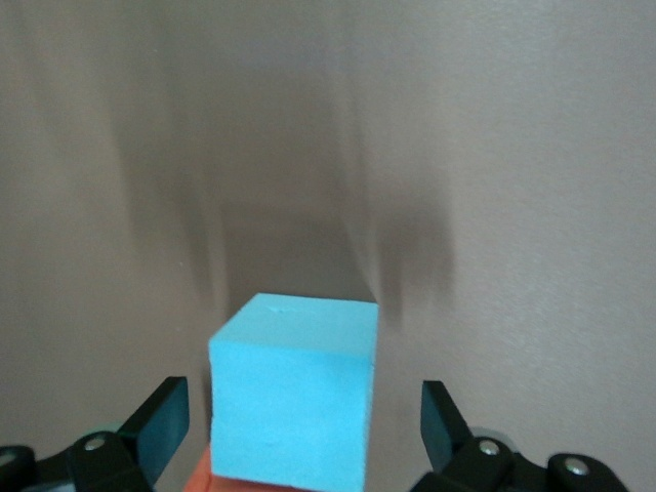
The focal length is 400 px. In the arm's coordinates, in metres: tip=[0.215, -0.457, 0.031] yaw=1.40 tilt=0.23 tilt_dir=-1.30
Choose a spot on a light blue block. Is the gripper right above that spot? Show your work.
Light blue block: pixel (292, 405)
Where the gripper would land: (306, 400)
Gap right in the image: about 0.002 m
Gap up in the image: about 0.012 m
Image right, in the arm's axes = (cos(yaw), sin(yaw)) = (cos(1.40), sin(1.40)) = (0.170, 0.985)
Image up, in the arm's axes = (-sin(yaw), cos(yaw)) = (-0.985, 0.170)
Move = gap right * image right + gap up * image up = 0.002 * (0.170, 0.985) + 0.012 * (-0.985, 0.170) = (-0.011, 0.004) m
Goal = tip + move = (0.215, -0.457) + (-0.011, 0.004) = (0.204, -0.453) m
Distance to move = sqrt((-0.011)^2 + 0.004^2) = 0.012 m
Lined up (within 0.02 m)? 0.012 < 0.02, so yes
